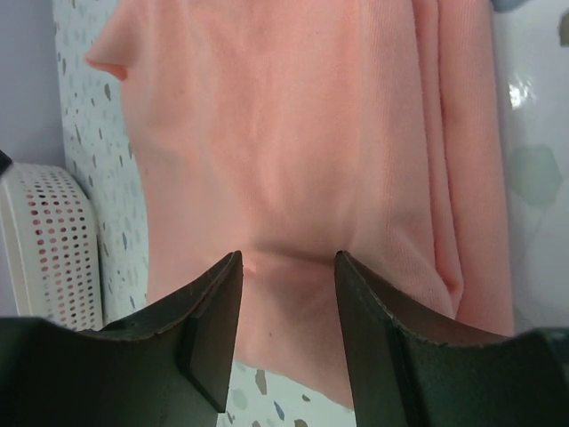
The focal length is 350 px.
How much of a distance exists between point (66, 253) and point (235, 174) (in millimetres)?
356

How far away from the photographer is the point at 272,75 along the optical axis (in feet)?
0.491

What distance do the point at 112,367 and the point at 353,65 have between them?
115 millimetres

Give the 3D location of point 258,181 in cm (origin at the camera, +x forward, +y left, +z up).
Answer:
(16.3, 1.6, 1.7)

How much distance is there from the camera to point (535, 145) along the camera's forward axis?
10.0cm

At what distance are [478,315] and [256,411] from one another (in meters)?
0.186

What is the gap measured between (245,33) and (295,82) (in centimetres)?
3.8

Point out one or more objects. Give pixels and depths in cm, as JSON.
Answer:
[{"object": "shirt", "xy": [284, 133], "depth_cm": 14.8}]

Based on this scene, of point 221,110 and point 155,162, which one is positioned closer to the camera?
point 221,110

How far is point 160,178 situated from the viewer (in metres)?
0.229

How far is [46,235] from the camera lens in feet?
1.312

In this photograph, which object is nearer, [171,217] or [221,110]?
[221,110]

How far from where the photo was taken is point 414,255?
4.26 inches

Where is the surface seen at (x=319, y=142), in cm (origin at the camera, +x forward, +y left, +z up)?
(13.7, -1.1, 3.0)

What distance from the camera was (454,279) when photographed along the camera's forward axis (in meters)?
0.109

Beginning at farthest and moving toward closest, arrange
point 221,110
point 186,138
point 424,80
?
point 186,138
point 221,110
point 424,80

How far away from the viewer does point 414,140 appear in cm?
10.6

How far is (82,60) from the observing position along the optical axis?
15.58 inches
